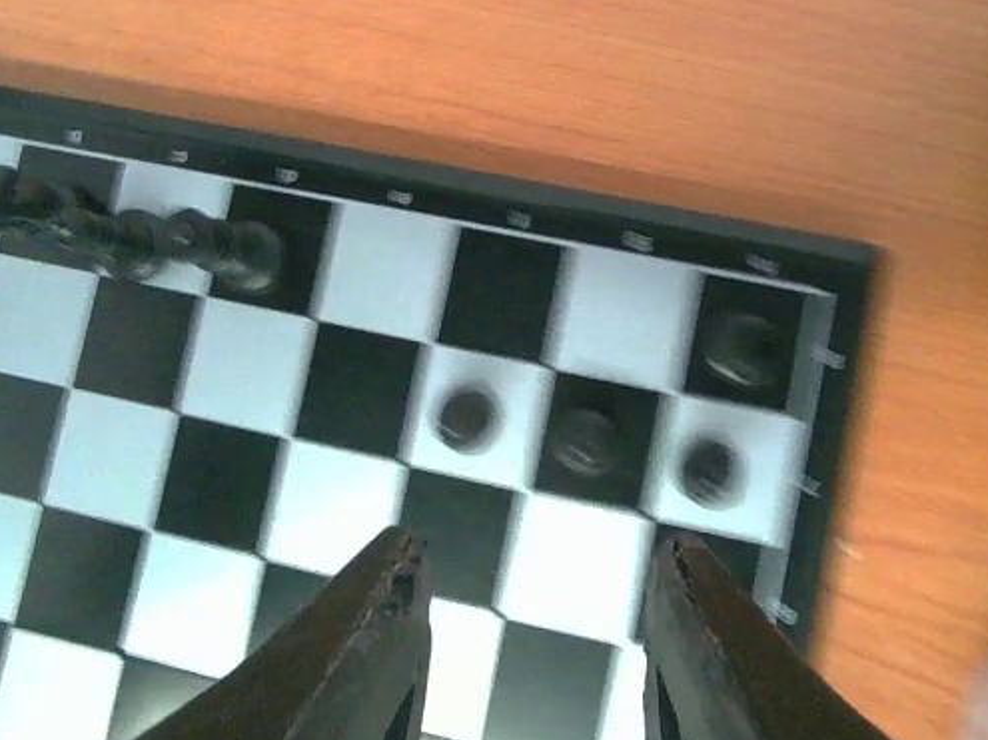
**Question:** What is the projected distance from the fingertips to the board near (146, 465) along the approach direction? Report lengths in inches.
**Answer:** about 3.5 inches

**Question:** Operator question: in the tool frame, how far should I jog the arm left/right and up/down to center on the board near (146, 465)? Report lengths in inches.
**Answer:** 4.2 inches left, 2.4 inches down

